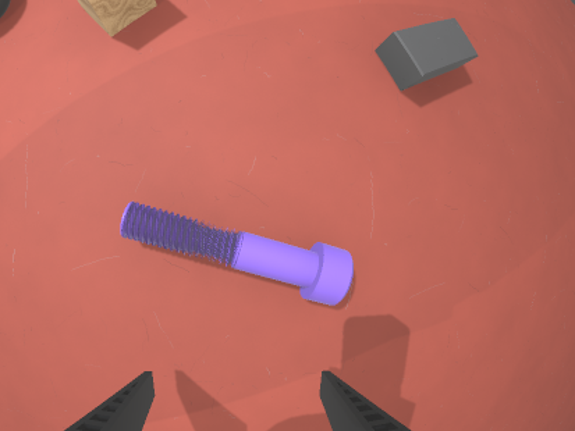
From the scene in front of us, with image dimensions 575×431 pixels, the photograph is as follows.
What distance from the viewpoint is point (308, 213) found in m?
0.175

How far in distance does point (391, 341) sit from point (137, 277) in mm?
170

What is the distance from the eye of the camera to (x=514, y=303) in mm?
220

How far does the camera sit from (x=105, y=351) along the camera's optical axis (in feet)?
0.485

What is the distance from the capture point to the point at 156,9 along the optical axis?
0.509 feet

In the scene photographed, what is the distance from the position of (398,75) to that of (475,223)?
0.392 ft

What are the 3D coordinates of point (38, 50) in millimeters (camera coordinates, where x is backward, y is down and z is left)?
(-137, -122, 160)

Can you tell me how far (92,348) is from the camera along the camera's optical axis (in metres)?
0.146

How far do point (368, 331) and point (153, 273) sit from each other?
5.46 inches

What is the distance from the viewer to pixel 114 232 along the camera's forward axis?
0.151m

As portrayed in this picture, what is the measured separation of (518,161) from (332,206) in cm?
19.4

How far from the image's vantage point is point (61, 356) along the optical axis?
0.461 feet

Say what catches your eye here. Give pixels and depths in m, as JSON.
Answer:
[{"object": "bolt", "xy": [247, 252], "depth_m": 0.142}, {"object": "block", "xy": [425, 52], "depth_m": 0.163}]

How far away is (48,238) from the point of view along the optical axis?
0.141 meters

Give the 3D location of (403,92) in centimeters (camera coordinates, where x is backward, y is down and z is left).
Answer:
(-19.1, -8.5, -8.2)
